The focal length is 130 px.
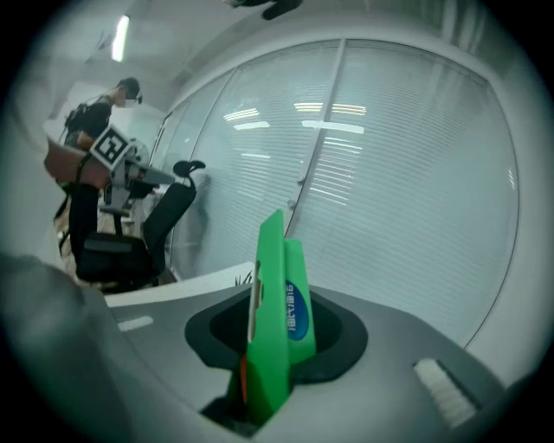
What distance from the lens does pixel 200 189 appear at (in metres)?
0.888

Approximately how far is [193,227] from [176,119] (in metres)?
2.011

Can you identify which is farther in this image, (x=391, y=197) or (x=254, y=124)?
(x=254, y=124)

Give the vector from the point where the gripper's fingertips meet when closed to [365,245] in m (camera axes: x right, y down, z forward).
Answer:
(0.304, 0.036, 0.283)

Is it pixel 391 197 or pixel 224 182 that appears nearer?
pixel 391 197

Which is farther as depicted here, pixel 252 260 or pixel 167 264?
pixel 167 264

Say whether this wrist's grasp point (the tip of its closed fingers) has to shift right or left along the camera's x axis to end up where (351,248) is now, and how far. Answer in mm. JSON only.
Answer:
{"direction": "right", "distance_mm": 263}

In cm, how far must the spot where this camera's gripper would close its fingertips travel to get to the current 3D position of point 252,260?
54.8

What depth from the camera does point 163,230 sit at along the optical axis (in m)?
0.632

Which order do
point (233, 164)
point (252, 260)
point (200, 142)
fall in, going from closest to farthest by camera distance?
point (252, 260) → point (233, 164) → point (200, 142)

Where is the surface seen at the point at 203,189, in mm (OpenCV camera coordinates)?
(-537, -211, 863)

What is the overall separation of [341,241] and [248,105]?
0.958 m

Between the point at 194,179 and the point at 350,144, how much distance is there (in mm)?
1092

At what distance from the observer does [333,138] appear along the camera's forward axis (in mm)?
448

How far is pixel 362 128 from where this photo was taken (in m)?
0.392

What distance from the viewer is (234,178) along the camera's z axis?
2.322 feet

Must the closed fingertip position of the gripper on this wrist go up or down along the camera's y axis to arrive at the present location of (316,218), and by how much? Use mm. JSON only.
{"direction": "up", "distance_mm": 55}

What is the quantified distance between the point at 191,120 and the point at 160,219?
1186mm

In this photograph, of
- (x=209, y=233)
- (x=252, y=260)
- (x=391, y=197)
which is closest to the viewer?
(x=391, y=197)

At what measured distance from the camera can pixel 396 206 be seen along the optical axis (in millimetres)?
342

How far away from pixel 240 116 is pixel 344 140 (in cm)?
68.9

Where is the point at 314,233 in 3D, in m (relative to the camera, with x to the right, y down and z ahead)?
(0.138, 0.053, 0.479)

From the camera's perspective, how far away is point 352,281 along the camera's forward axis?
0.402 meters

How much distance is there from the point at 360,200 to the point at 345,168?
128mm

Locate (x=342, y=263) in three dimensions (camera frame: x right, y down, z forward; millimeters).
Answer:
(229, 158, 425)

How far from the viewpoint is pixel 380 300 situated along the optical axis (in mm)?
346

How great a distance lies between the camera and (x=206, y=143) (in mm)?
881
